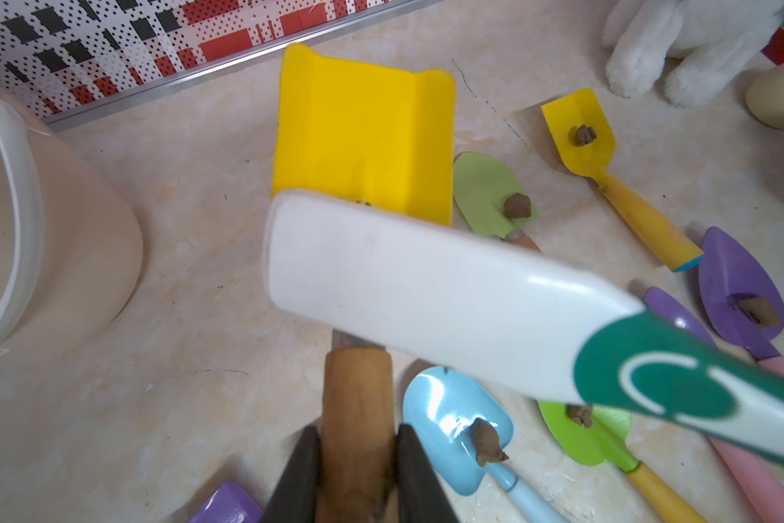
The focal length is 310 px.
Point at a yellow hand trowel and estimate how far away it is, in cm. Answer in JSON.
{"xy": [573, 112], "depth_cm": 33.9}
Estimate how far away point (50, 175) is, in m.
0.184
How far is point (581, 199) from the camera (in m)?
0.324
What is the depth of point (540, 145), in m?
0.346
